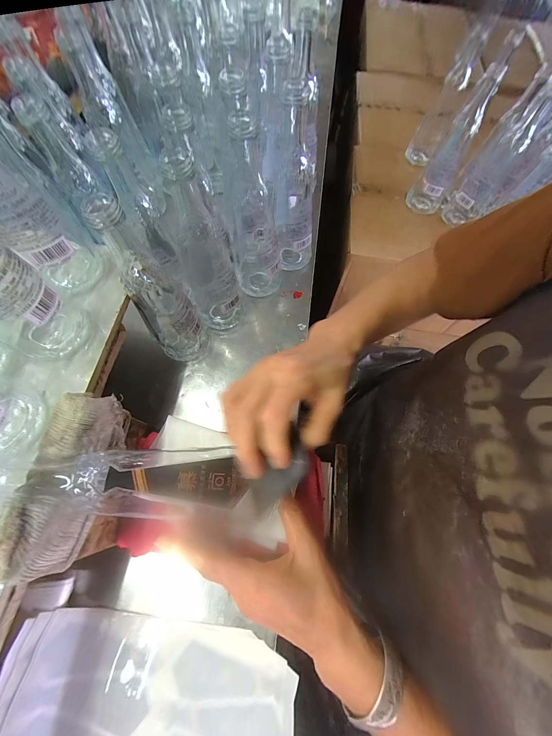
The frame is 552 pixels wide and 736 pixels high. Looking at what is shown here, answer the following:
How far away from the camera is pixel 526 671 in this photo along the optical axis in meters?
0.146

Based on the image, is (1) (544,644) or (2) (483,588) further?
(2) (483,588)

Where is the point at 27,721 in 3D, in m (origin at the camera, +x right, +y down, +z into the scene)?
(-0.217, 0.309, 0.242)

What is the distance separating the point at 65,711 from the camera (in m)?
0.249

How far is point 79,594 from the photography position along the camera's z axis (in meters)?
0.295

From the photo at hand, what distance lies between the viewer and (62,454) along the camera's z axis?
20.4 centimetres

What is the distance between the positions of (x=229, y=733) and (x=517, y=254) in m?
0.483

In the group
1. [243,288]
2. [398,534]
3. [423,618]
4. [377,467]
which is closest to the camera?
[423,618]

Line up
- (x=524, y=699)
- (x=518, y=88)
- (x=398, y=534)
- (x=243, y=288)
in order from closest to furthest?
(x=524, y=699) < (x=398, y=534) < (x=243, y=288) < (x=518, y=88)

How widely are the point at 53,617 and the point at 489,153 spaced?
96.5cm

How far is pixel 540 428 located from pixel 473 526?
77 mm

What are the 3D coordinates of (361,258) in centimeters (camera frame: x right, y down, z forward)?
(17.3, -22.2, 56.1)

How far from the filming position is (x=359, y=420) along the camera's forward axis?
1.263ft

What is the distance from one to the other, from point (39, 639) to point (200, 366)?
1.009 ft

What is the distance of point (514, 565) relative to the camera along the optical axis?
159mm

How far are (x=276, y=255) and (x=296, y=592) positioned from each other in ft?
1.180

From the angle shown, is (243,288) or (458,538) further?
(243,288)

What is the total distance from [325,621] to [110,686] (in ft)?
0.769

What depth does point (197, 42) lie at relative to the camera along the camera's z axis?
335mm

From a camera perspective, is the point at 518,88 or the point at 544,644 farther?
the point at 518,88

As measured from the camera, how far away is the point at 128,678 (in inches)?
10.32

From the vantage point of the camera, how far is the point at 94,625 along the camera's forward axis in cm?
27.5

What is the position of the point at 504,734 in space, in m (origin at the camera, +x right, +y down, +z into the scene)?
(0.116, 0.186, 0.140)
